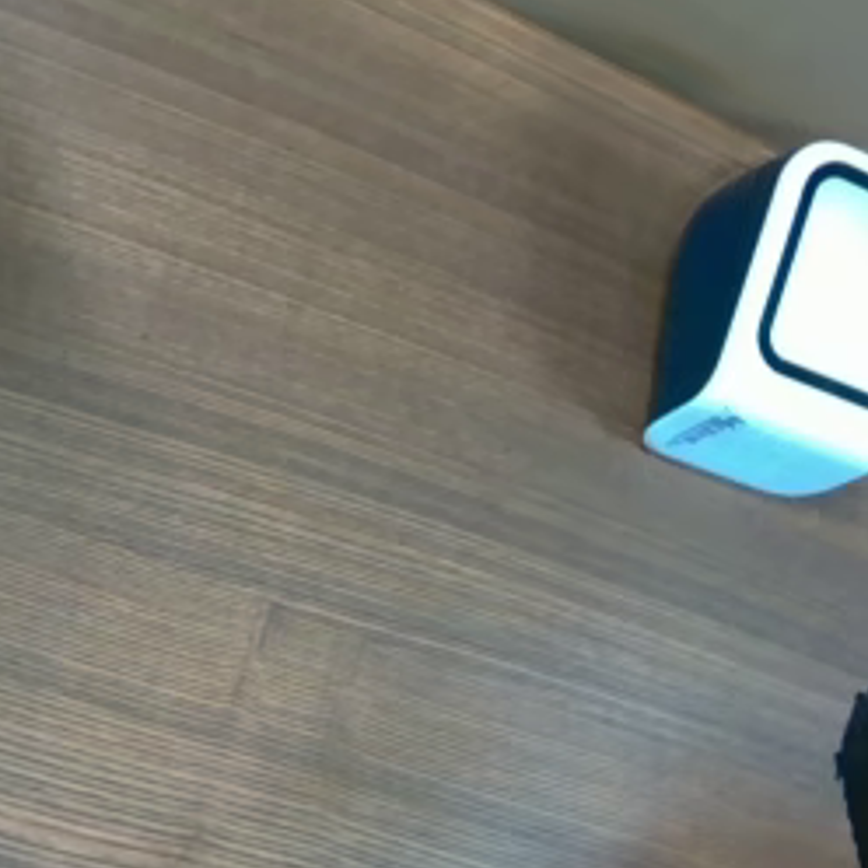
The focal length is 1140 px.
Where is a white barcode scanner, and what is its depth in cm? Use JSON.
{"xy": [813, 281], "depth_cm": 42.5}
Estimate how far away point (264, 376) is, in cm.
42.3
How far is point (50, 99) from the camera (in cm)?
42.6
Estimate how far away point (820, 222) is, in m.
0.42
